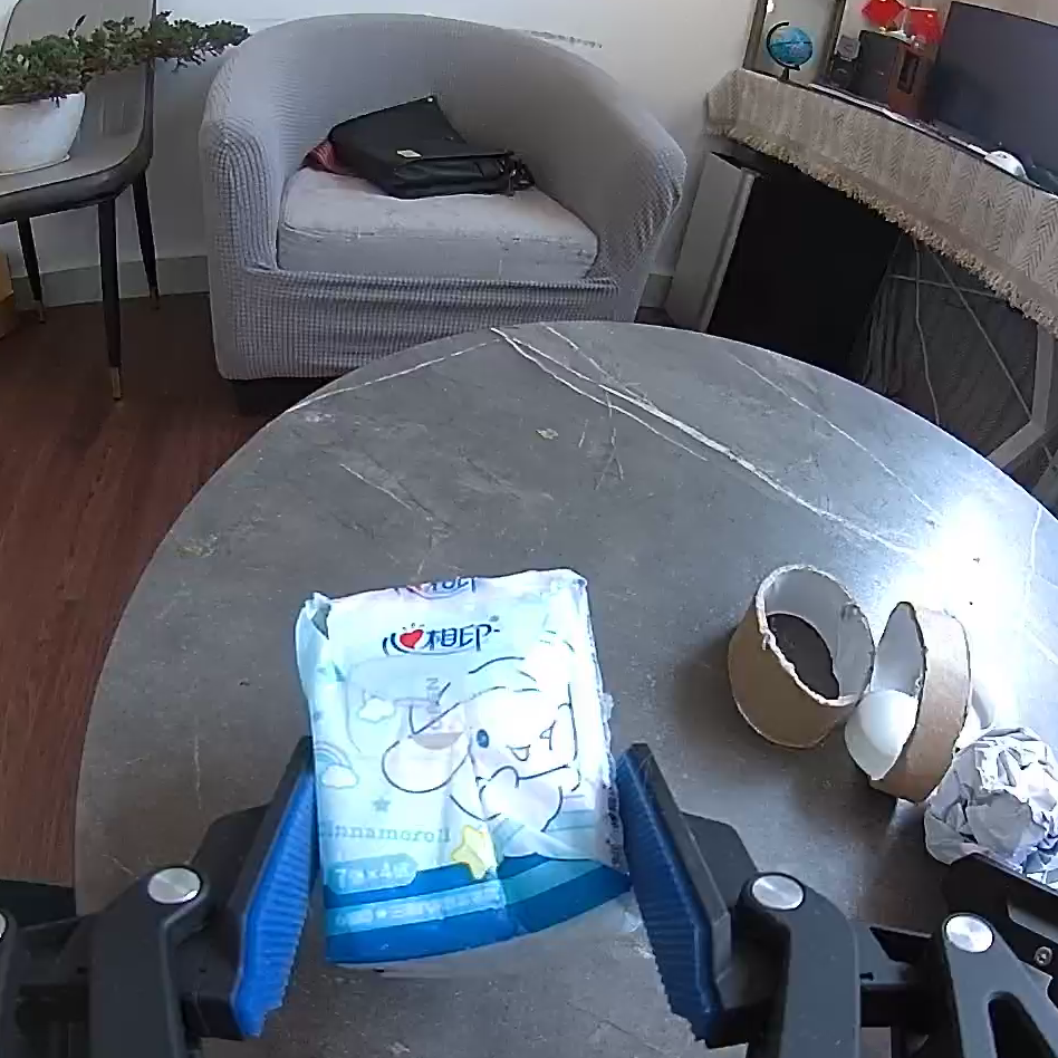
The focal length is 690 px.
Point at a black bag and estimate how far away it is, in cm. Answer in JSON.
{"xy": [412, 152], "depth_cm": 98.9}
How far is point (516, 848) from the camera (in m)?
0.102
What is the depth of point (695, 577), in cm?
22.0
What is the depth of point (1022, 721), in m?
0.193
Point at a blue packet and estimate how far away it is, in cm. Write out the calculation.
Position in the image: (455, 701)
Edge pixels: (316, 783), (608, 749)
Span in pixels = sqrt((608 - 316)^2 + (783 - 749)^2) = 294 px
True span ≈ 4.9 cm
Distance = focal length * true span / span in pixels = 690 * 4.9 / 294 = 11.5 cm
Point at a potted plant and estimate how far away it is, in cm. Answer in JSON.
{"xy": [28, 122], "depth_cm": 78.7}
